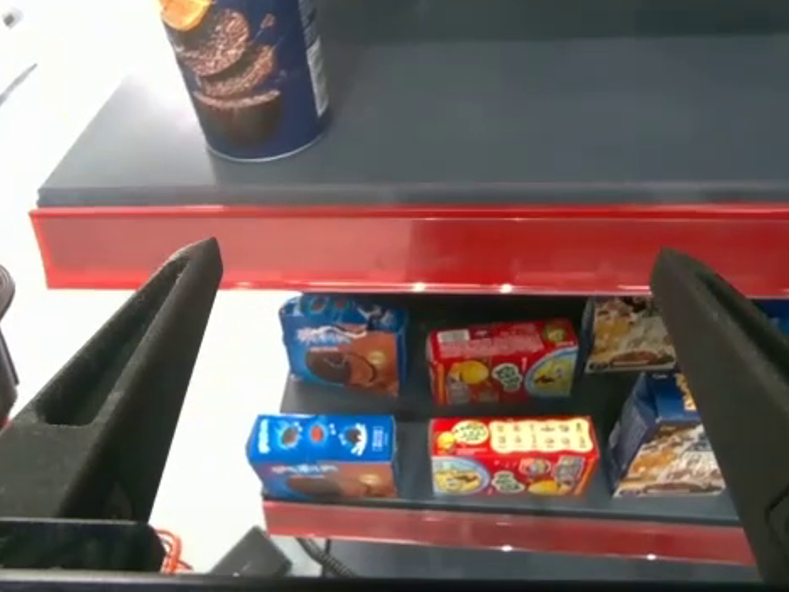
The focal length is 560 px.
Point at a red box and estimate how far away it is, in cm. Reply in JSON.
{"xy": [502, 455], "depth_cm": 47.8}
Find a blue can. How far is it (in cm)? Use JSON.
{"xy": [240, 24], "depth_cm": 21.5}
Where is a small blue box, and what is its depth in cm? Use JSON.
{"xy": [321, 455], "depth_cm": 48.1}
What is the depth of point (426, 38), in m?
0.329
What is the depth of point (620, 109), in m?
0.269
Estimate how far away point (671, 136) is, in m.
0.252
